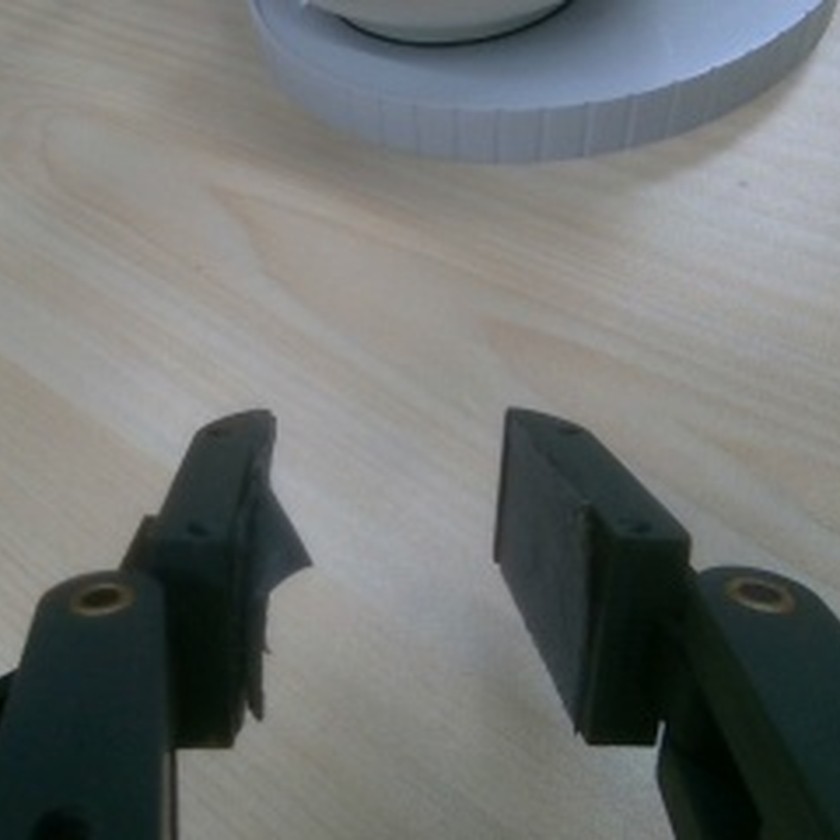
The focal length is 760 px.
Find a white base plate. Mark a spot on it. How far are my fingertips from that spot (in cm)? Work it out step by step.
Where the fingertips would meet: pixel (377, 464), depth ≈ 11.2 cm
White base plate: pixel (624, 71), depth ≈ 17.5 cm
Forward = object depth - fingertip depth = 17.5 - 11.2 = 6.3 cm
Right of the fingertips ≈ 6.2 cm
Down from the fingertips ≈ -8.7 cm
Straight-line distance = sqrt(forward^2 + right^2 + down^2) = sqrt(6.3^2 + 6.2^2 + (-8.7)^2) = 12.4 cm
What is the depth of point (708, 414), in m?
0.142
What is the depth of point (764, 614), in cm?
6.6
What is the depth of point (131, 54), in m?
0.245
